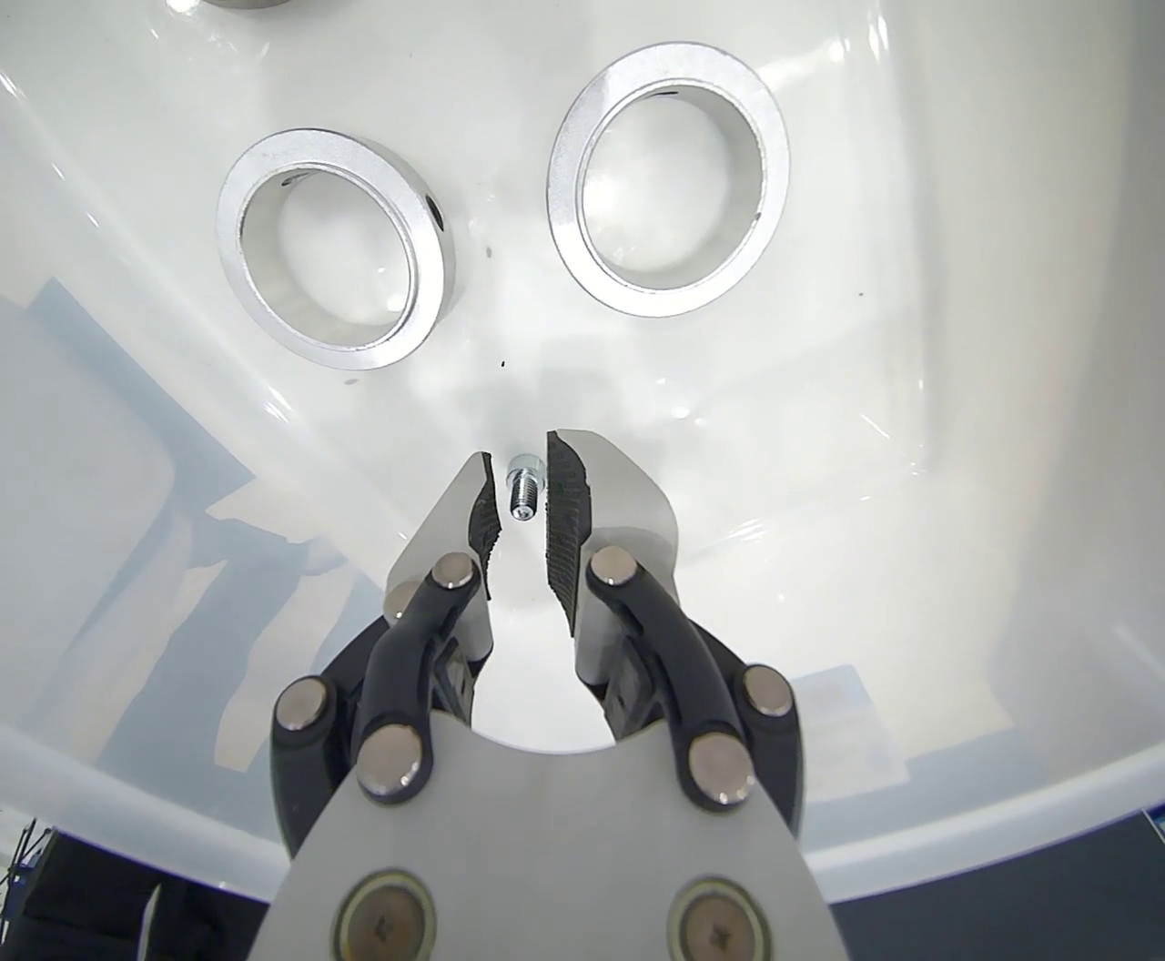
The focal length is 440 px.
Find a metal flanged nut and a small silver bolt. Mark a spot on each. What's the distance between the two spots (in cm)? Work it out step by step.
Metal flanged nut: pixel (257, 188), depth ≈ 8.6 cm
Small silver bolt: pixel (528, 471), depth ≈ 13.6 cm
Offset across the image ≈ 7.7 cm
Depth offset = 13.6 - 8.6 = 5.0 cm
Straight-line distance = √(offset across the image² + depth offset²) = √(7.7² + 5.0²) = 9.2 cm
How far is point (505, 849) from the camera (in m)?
0.050
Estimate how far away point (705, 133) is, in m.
0.092
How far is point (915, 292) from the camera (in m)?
0.112
